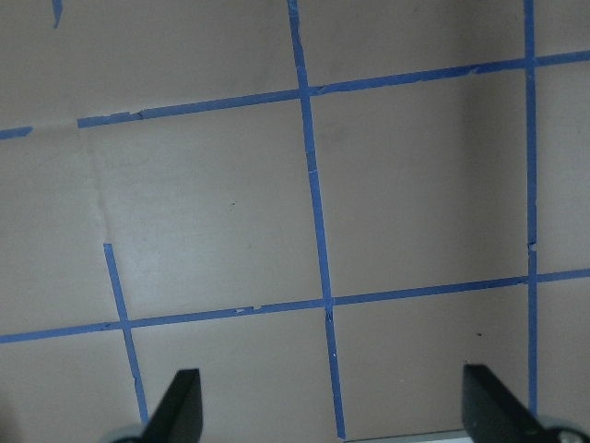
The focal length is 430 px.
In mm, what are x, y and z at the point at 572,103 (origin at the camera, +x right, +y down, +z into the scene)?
(294, -126, 455)

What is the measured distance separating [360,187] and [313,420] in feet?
0.991

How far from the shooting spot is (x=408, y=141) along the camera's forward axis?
0.467 m

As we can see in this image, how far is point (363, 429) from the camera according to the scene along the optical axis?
0.547 meters

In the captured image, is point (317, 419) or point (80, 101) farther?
point (317, 419)

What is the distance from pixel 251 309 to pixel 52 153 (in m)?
0.286

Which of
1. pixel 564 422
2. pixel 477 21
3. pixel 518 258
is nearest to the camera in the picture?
pixel 477 21

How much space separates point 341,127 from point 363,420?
36.4cm

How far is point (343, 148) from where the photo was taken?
0.470 meters

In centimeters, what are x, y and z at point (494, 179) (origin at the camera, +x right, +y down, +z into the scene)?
(21.9, -4.7, 47.5)

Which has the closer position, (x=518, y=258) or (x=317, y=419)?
(x=518, y=258)

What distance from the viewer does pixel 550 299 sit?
0.503m

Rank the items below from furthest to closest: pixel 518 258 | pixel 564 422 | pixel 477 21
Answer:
pixel 564 422
pixel 518 258
pixel 477 21

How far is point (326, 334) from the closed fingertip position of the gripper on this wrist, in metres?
0.368

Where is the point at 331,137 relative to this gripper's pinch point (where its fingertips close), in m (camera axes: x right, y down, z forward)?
(0.026, -0.150, 0.308)

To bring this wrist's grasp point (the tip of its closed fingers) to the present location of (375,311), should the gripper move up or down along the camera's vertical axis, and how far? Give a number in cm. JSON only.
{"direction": "down", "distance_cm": 4.9}

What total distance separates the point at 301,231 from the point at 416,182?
0.139m

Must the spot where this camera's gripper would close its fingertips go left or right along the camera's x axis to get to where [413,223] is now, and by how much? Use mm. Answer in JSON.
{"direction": "right", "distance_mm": 121}

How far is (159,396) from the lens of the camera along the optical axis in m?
0.542

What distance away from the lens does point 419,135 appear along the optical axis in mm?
466

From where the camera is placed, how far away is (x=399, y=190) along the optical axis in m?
0.479

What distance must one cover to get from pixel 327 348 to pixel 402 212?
18.8 cm

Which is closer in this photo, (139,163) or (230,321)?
(139,163)

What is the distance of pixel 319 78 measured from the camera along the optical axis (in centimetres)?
45.5

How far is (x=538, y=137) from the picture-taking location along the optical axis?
464 millimetres

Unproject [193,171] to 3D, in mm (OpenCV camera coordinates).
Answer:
(-116, -56, 479)

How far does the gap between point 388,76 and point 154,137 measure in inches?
10.30
